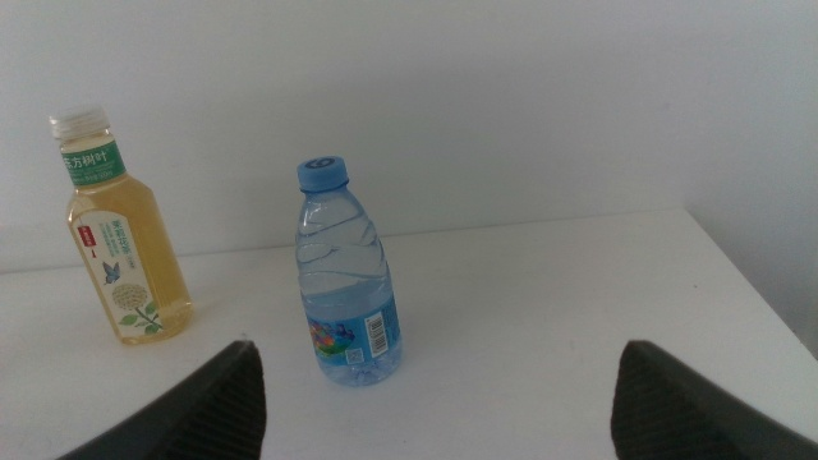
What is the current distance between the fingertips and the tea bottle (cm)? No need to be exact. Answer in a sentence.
The gap between the jaw tips and the tea bottle is about 43 centimeters.
